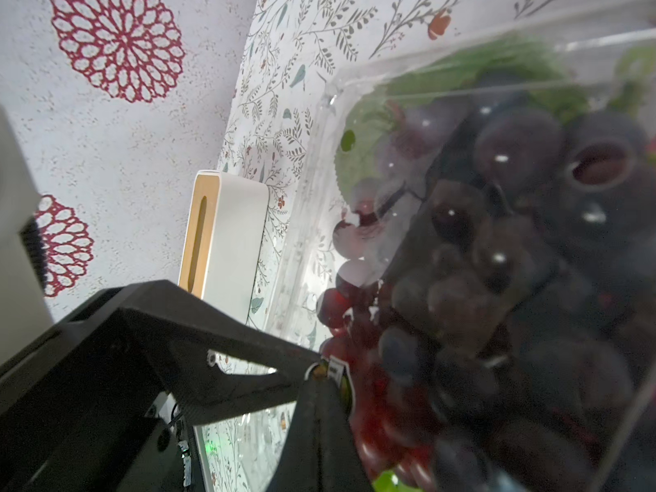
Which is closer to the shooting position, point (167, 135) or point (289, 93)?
point (289, 93)

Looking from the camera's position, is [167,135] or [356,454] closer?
[356,454]

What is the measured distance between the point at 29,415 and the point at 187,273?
1.107ft

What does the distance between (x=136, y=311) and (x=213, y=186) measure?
25.4 cm

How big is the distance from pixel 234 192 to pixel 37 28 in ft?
1.28

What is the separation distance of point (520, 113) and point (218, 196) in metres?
0.29

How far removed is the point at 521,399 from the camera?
64 millimetres

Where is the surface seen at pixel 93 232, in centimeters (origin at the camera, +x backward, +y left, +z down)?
(-50.8, 44.7, -2.4)

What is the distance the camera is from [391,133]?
9.6 centimetres

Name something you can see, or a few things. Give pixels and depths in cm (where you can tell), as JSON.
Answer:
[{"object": "small round sticker", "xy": [336, 374]}, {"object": "wooden lid", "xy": [210, 215], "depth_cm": 31.3}]

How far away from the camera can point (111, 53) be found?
423mm

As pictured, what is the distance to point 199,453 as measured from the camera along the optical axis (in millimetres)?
425

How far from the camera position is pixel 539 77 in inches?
2.73

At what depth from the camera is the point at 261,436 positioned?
11.62 inches

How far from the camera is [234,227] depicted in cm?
31.4

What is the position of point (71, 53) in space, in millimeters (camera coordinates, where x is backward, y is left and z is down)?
(-399, 390, -273)

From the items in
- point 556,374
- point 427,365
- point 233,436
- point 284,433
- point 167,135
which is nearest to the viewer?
point 556,374

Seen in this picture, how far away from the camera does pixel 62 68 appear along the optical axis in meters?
0.40
